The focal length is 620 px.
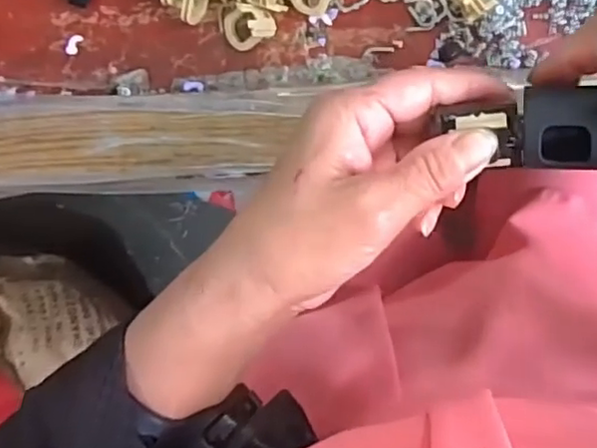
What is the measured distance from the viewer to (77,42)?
1.135ft

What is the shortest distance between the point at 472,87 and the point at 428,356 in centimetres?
14.7

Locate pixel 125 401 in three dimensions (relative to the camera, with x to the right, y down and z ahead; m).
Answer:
(-0.058, 0.058, 0.236)

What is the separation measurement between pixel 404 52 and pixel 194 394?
192mm

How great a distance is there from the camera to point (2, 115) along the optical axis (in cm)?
34.9

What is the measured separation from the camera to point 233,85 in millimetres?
332

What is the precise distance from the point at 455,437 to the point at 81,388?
132mm

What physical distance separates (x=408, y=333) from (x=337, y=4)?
180mm

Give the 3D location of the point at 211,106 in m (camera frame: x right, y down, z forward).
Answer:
(-0.044, -0.063, 0.324)

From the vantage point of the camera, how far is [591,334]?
13.01 inches

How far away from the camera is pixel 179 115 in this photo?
32.6 centimetres

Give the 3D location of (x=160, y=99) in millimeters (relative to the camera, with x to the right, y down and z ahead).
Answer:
(-71, -68, 330)

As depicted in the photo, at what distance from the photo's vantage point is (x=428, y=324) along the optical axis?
33.9cm

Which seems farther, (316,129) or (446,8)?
(446,8)

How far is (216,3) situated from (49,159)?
120mm

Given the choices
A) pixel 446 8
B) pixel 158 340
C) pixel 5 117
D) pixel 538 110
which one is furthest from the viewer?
pixel 5 117

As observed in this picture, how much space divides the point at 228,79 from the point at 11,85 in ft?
0.400

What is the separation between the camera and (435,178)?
208mm

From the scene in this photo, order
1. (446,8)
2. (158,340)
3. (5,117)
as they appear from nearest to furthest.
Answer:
(158,340), (446,8), (5,117)

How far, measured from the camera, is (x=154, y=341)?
23.6cm

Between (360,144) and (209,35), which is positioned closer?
(360,144)

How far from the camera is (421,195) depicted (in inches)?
8.20

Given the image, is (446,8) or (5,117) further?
(5,117)
